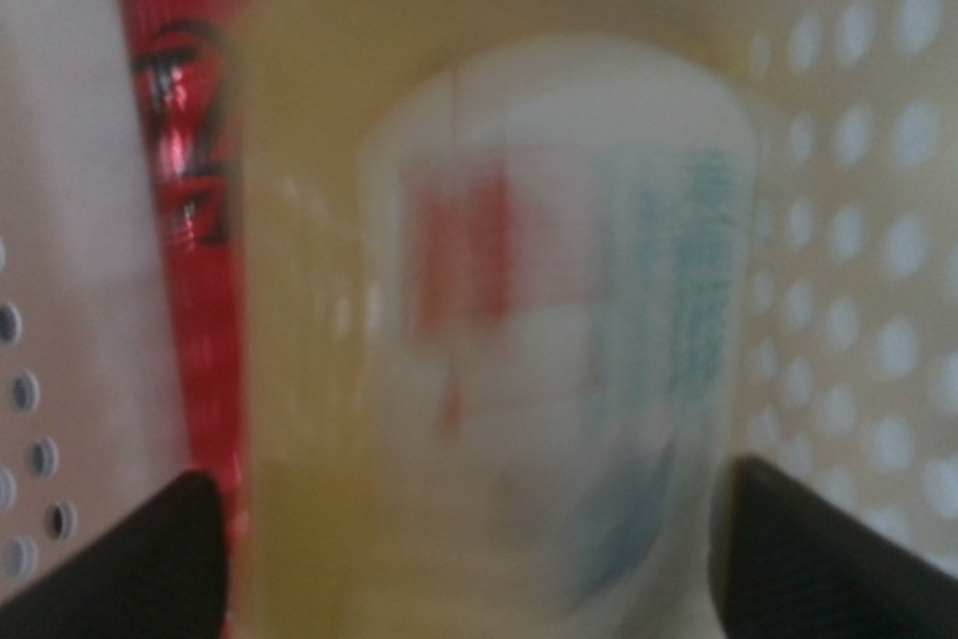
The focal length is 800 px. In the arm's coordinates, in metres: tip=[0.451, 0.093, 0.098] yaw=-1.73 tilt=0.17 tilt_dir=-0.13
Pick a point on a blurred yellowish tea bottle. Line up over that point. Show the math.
Blurred yellowish tea bottle: at (494, 320)
Going straight down, the gripper lands at: (462, 362)
Error right in the picture ≈ 0.009 m
Error up in the picture ≈ 0.009 m
Picture right, in the arm's axes = (cos(yaw), sin(yaw)) = (cos(-1.73), sin(-1.73)) = (-0.159, -0.987)
Picture up, in the arm's axes = (-sin(yaw), cos(yaw)) = (0.987, -0.159)
Move = error right * picture right + error up * picture up = 0.009 * (-0.159, -0.987) + 0.009 * (0.987, -0.159) = (0.007, -0.010) m
New position = tip + move = (0.451, 0.093) + (0.007, -0.010) = (0.458, 0.083) m
Distance to move = sqrt(0.007^2 + (-0.010)^2) = 0.012 m
Lined up before the move (within 0.02 m)? 0.012 < 0.02, so yes
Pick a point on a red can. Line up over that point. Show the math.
Red can: at (183, 213)
Going straight down, the gripper lands at: (462, 362)
Error right in the picture ≈ -0.068 m
Error up in the picture ≈ 0.040 m
Picture right, in the arm's axes = (cos(yaw), sin(yaw)) = (cos(-1.73), sin(-1.73)) = (-0.159, -0.987)
Picture up, in the arm's axes = (-sin(yaw), cos(yaw)) = (0.987, -0.159)
Move = error right * picture right + error up * picture up = -0.068 * (-0.159, -0.987) + 0.040 * (0.987, -0.159) = (0.050, 0.061) m
New position = tip + move = (0.451, 0.093) + (0.050, 0.061) = (0.501, 0.154) m
Distance to move = sqrt(0.050^2 + 0.061^2) = 0.079 m
Lined up before the move (within 0.02 m)? 0.079 >= 0.02, so no
